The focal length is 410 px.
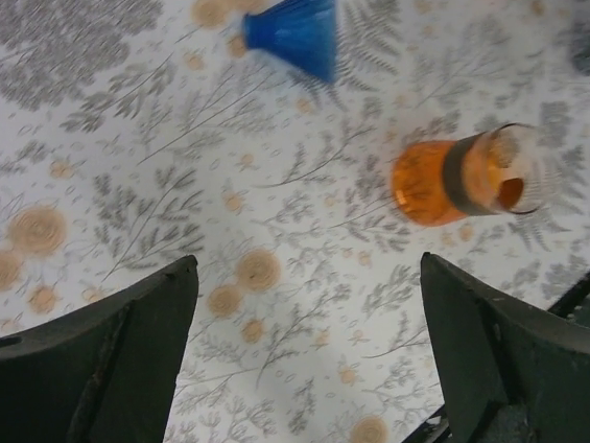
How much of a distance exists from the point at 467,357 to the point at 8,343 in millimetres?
101

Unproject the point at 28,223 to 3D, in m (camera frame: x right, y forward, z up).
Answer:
(-0.212, 0.332, -0.001)

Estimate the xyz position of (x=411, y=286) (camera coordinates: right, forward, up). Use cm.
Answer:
(12.3, 42.5, -6.8)

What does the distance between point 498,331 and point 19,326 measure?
0.361 m

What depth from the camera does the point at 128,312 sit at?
9.6cm

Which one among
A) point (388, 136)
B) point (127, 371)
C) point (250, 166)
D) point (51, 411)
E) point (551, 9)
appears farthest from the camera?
point (551, 9)

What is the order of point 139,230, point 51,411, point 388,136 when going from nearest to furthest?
point 51,411, point 139,230, point 388,136

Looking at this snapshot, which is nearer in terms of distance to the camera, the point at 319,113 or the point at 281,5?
the point at 281,5

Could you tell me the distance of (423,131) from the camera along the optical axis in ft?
1.417

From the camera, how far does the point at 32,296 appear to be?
33.3cm

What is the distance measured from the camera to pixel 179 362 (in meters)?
0.133

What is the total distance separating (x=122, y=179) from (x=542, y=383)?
345 mm

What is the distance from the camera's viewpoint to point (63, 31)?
13.39 inches

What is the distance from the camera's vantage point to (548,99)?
18.94 inches

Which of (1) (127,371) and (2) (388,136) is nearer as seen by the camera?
(1) (127,371)

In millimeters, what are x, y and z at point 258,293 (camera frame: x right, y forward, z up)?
(-33, 382, -66)

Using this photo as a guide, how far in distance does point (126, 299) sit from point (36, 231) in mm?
284

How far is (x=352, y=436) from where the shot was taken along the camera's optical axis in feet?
1.328

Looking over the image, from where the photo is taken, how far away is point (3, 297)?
327 mm

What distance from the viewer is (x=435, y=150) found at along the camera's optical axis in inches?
14.43

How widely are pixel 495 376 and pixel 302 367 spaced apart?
324 millimetres

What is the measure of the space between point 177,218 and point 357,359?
22.1 cm
